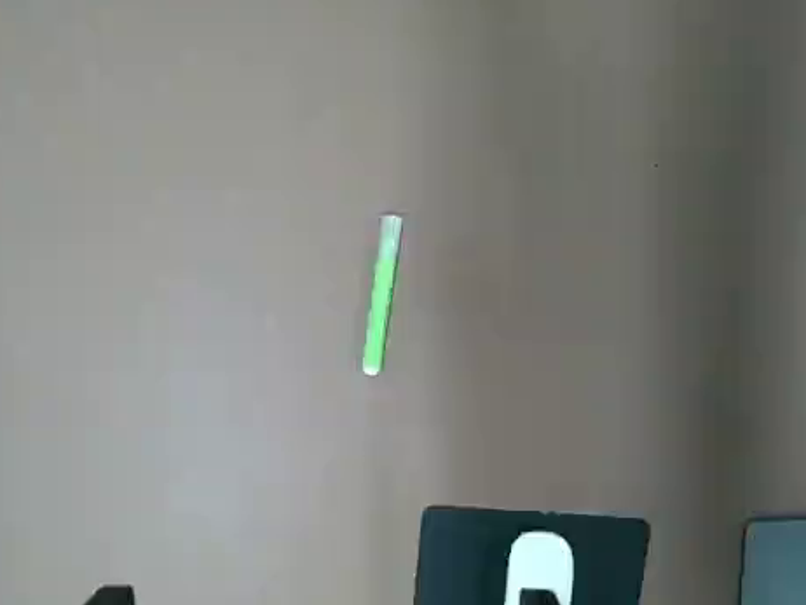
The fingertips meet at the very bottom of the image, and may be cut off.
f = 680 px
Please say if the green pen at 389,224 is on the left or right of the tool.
right

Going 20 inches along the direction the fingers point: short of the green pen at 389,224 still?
nope

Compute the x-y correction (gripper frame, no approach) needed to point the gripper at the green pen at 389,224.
0.8 inches right / 5.0 inches up

